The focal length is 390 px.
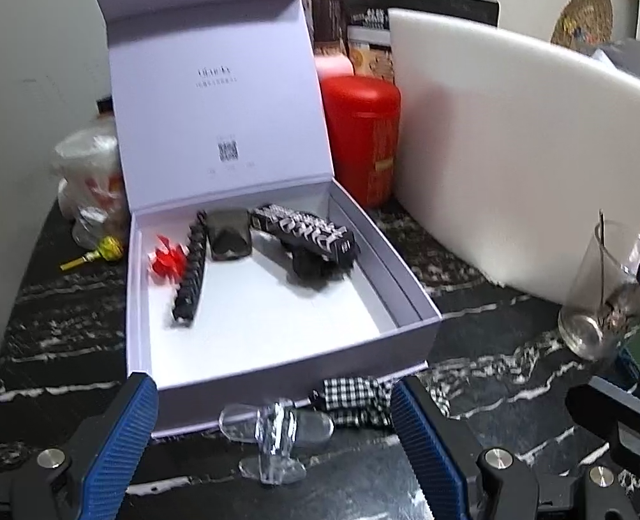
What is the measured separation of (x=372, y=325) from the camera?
1.124 ft

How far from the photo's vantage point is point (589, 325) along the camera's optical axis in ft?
0.964

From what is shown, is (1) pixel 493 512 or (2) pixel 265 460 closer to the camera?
(1) pixel 493 512

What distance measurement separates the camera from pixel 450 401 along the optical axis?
11.27 inches

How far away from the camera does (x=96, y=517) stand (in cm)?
5.9

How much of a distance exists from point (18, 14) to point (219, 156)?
0.409 metres

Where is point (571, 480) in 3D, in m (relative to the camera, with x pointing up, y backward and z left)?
(-0.049, -0.067, -0.061)

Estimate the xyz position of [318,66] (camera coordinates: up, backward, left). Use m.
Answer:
(0.248, -0.462, -0.004)

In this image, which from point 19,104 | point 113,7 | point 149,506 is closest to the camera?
point 149,506

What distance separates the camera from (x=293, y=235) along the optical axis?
366 millimetres

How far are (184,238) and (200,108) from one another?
0.144 meters

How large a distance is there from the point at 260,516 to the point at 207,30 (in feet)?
1.486

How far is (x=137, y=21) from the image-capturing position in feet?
1.108

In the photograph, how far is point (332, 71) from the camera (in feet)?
1.539

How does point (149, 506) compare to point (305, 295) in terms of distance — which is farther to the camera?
point (305, 295)

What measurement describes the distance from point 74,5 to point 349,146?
444 millimetres

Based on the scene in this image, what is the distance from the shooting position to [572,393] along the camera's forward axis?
103 millimetres

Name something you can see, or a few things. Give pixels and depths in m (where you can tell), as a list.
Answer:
- clear plastic hair clip (276,434)
- plastic bag (85,176): 0.353 m
- open lilac box (407,291): 0.320 m
- yellow lollipop (101,251): 0.387 m
- black-and-white checked bow (353,394): 0.259 m
- white board (522,150): 0.321 m
